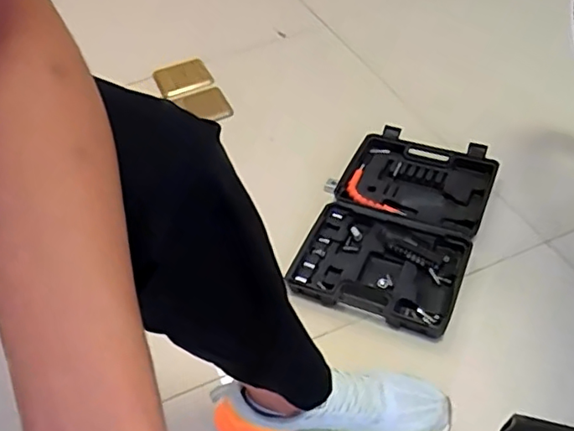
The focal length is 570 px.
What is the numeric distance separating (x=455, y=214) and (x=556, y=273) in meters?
0.176

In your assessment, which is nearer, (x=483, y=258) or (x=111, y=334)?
(x=111, y=334)

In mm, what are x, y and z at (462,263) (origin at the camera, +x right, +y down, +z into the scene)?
(268, 74, 866)

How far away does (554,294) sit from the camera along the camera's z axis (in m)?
0.847

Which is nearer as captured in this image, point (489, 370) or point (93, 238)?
point (93, 238)

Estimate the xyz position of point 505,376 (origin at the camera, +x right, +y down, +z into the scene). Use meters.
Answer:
(0.323, 0.238, 0.835)

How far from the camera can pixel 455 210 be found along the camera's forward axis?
3.079 feet

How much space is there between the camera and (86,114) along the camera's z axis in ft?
0.818

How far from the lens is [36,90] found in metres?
0.240

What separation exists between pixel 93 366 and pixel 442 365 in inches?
26.38

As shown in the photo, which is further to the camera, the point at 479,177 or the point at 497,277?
the point at 479,177

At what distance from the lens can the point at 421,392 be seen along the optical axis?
670 millimetres

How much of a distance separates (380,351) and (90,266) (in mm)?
666

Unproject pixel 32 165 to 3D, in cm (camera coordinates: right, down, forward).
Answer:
(-10.1, -2.0, 22.5)

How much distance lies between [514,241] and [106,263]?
2.636 ft

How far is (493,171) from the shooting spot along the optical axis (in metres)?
0.991

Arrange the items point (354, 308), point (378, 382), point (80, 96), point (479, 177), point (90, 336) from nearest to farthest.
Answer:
point (90, 336)
point (80, 96)
point (378, 382)
point (354, 308)
point (479, 177)

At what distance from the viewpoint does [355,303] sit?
82.7 centimetres

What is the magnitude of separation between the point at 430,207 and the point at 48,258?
0.789 metres

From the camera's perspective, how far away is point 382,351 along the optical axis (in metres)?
0.826

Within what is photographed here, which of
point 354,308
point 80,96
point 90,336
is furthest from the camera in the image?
point 354,308

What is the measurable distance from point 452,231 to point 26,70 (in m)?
0.750

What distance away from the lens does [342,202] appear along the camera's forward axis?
0.957 m
